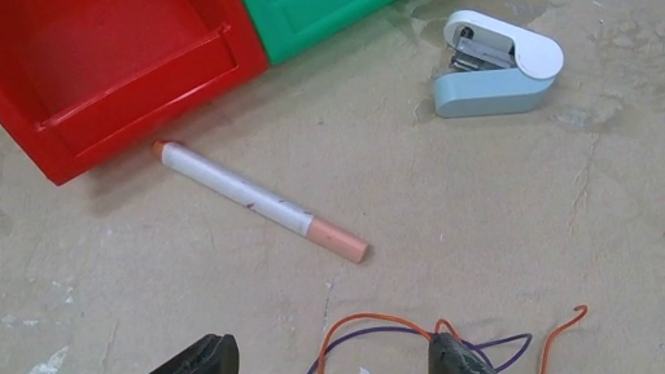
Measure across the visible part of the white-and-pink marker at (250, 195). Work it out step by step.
Physical size ≈ 12.2 cm
Endpoints: (155, 146), (364, 254)
Size in the image = √((364 − 155)² + (254 − 146)²) = 235 px
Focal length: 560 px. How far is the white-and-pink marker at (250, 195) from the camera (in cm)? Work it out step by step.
Distance = focal length × physical size / size in the image = 560 × 12.2 / 235 = 29.1 cm
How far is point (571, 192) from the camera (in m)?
0.303
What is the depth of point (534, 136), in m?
0.311
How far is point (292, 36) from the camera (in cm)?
27.9
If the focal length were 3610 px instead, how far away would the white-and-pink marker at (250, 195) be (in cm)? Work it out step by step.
Distance = focal length × physical size / size in the image = 3610 × 12.2 / 235 = 187.4 cm
